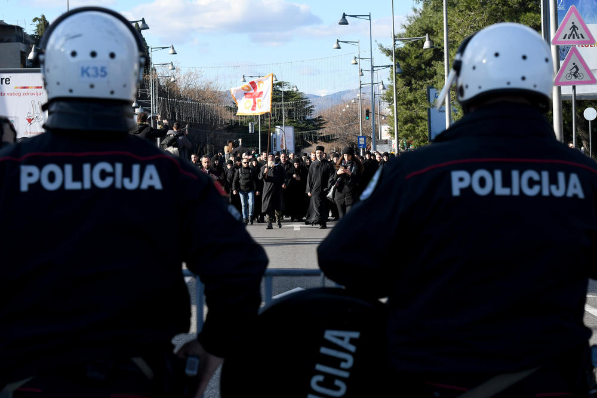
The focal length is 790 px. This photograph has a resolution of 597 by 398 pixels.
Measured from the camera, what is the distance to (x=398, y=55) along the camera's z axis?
183ft

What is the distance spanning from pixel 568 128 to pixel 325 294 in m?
30.4

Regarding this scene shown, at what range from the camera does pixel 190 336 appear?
20.1ft

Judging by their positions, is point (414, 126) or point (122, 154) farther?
point (414, 126)

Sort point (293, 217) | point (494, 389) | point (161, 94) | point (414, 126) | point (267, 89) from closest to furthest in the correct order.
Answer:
point (494, 389), point (293, 217), point (267, 89), point (414, 126), point (161, 94)

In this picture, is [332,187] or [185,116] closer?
[332,187]

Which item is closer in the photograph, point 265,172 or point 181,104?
point 265,172

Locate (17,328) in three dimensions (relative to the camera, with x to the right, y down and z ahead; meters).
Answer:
(-0.69, 0.32, 1.96)

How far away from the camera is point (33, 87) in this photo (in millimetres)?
13703

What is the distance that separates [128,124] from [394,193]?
0.76 m

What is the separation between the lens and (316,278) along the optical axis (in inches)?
162

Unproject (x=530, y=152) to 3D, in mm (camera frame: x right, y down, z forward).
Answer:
(642, -128, 2193)

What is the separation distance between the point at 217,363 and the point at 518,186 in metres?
0.99

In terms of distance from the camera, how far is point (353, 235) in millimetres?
2252

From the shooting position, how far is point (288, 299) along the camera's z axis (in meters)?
2.47

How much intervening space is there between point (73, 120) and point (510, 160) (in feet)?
3.88

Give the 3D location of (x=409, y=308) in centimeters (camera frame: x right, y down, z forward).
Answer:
(30, 30, 217)

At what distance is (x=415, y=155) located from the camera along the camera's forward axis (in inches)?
87.0

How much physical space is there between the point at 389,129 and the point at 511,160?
64720 mm

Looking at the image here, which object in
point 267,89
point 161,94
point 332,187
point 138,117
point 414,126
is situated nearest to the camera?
point 138,117

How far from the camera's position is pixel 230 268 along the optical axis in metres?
2.16

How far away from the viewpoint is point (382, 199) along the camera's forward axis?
87.3 inches

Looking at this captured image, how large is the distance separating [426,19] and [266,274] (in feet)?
164
